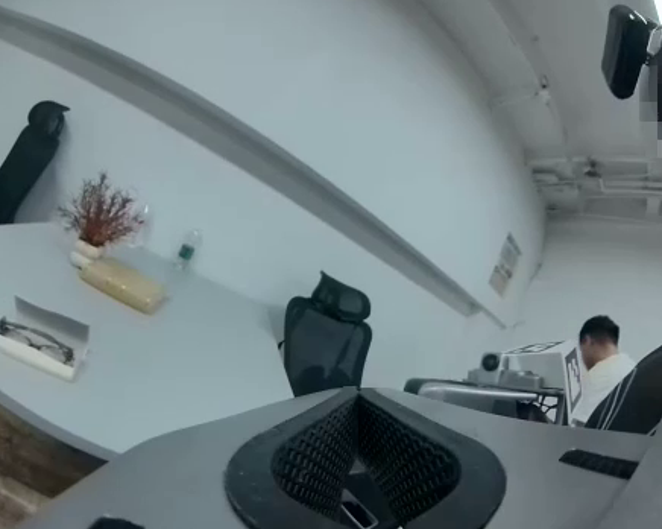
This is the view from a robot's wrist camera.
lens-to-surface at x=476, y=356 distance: 211.1 centimetres
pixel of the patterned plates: no patterned plates in view
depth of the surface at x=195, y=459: 4.9 centimetres
